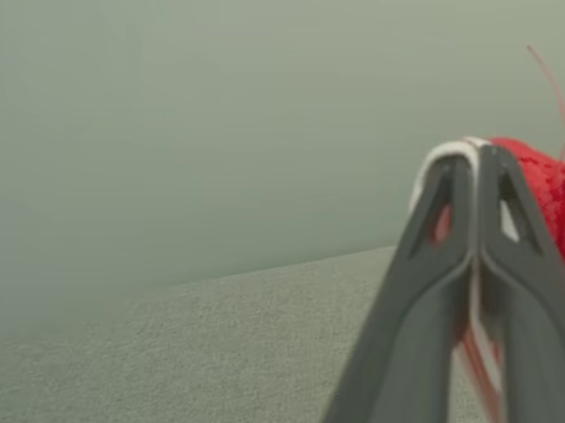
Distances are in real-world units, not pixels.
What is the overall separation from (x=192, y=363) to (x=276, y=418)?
0.230 ft

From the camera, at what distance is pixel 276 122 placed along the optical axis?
65.9 cm

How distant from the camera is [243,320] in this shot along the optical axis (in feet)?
1.287

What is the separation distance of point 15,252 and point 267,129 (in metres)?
0.320

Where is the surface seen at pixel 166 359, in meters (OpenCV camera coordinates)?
(-0.062, 0.083, 0.383)

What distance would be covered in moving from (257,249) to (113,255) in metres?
0.159

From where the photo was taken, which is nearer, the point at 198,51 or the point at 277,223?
the point at 198,51

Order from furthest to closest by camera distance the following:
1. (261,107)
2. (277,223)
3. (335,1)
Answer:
1. (277,223)
2. (261,107)
3. (335,1)

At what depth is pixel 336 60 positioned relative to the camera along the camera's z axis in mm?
613

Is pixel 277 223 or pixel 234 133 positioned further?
pixel 277 223

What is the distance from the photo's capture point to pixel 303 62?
0.615 meters

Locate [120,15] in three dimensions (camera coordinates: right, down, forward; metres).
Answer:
(-0.148, -0.184, 0.599)

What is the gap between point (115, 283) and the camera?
2.617 ft

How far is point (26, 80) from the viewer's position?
64.4cm

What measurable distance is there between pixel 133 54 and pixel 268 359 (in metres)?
0.377

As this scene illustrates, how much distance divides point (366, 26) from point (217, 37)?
14.4cm

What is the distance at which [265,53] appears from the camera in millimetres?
613

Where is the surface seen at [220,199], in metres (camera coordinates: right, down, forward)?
(-0.065, -0.015, 0.722)

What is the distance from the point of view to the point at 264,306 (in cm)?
40.0

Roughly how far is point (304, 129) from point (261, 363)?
35.3 centimetres

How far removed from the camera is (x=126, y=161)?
2.283 ft

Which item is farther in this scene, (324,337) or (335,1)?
(335,1)

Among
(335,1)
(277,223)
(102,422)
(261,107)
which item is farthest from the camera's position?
(277,223)
